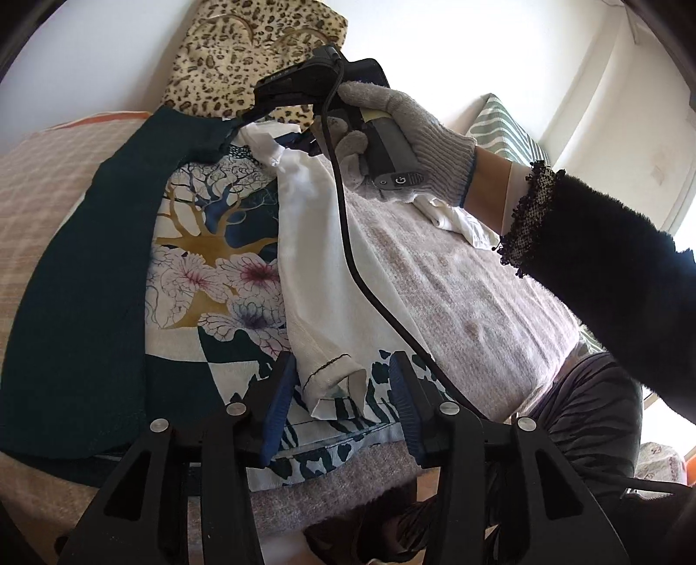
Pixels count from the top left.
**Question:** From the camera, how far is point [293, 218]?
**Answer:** 222 mm or so.

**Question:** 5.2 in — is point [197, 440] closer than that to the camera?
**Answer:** yes

